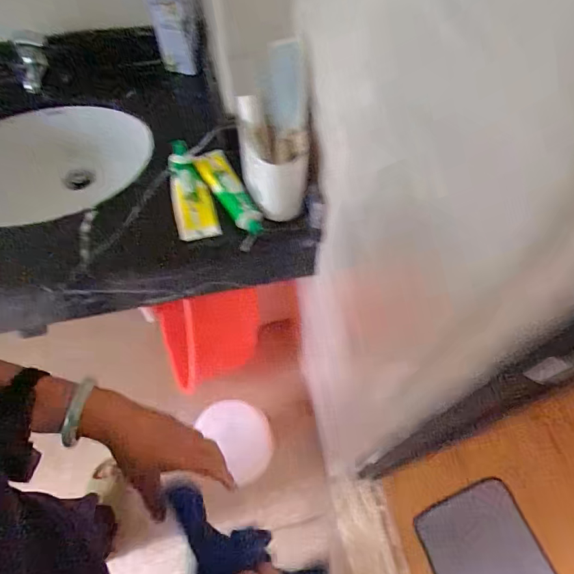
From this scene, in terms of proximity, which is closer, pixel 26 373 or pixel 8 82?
pixel 26 373

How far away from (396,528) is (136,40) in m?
1.389

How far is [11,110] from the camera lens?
0.884 m

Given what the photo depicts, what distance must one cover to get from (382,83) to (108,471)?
1.245 meters

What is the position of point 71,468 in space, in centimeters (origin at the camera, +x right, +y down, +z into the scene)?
(-63.0, 53.1, 118.9)

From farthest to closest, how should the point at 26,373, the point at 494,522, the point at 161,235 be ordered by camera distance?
1. the point at 494,522
2. the point at 161,235
3. the point at 26,373

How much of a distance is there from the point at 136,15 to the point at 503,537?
1.548m

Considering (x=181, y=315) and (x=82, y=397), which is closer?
(x=82, y=397)

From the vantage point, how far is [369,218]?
3.067 ft

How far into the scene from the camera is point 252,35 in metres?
0.826

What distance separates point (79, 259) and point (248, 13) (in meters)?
0.532

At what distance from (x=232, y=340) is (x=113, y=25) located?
32.72 inches

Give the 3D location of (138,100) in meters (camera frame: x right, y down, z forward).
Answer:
(-0.378, -0.473, 1.031)

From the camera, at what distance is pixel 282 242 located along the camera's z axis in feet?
2.160

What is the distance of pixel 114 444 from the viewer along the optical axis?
0.411m

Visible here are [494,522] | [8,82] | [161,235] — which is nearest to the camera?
[161,235]

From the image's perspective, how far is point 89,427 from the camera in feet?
1.333

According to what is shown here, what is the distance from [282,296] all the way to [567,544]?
1455 millimetres

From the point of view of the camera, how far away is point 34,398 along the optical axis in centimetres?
39.7

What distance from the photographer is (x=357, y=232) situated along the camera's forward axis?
3.121 feet

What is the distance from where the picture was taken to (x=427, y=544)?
1.121m

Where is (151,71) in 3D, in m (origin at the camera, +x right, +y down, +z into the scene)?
(-0.312, -0.495, 0.934)

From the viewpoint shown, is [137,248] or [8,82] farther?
[8,82]
